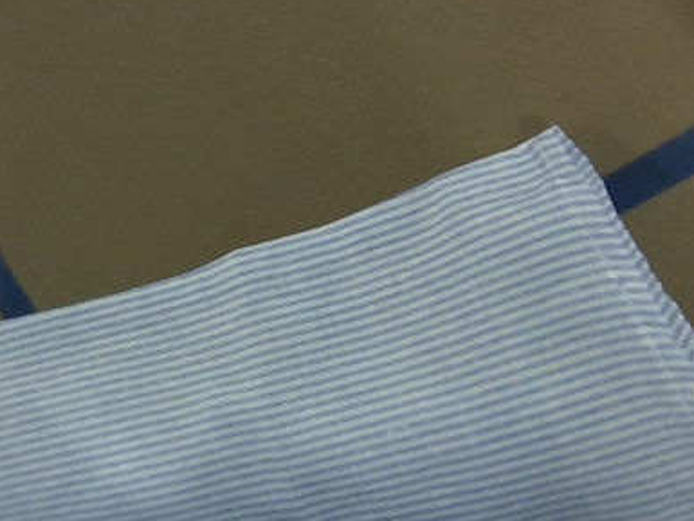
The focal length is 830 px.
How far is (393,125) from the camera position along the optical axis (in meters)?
0.201

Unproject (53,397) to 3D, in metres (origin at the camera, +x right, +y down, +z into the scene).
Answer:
(-0.077, 0.036, 0.216)

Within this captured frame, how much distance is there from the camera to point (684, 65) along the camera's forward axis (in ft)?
0.629

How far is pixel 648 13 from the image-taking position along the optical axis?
0.191 metres

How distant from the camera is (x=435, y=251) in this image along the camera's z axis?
0.200 metres

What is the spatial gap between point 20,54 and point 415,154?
0.106 metres

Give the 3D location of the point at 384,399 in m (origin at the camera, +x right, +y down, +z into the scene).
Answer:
(0.009, 0.033, 0.201)

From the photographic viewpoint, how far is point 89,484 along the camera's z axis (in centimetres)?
21.3

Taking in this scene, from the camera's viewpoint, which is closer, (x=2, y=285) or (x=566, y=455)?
(x=566, y=455)

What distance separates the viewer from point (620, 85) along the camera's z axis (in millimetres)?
194

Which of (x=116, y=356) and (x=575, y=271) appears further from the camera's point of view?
(x=116, y=356)

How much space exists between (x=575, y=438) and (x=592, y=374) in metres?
0.015

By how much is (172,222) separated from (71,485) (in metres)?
0.073

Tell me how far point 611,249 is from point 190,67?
0.357 ft

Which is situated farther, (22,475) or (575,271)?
(22,475)

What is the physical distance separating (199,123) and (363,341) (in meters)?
0.068

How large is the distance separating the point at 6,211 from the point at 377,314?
103mm

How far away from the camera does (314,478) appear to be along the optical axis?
204mm

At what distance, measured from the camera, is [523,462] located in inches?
7.76

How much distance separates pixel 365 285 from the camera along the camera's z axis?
0.668ft

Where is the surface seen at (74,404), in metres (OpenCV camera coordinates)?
(-0.071, 0.038, 0.215)
